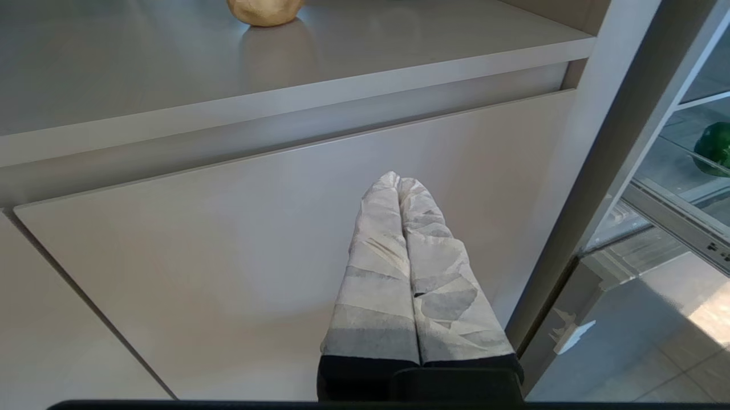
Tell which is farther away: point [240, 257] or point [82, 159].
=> Point [240, 257].
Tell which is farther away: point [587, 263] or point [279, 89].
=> Point [587, 263].
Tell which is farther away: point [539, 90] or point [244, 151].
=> Point [539, 90].
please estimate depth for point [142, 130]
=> Approx. 23.9 centimetres.
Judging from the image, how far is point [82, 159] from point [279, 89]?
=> Approx. 13.5 centimetres.
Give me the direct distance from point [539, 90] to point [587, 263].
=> Approx. 31.9 centimetres.
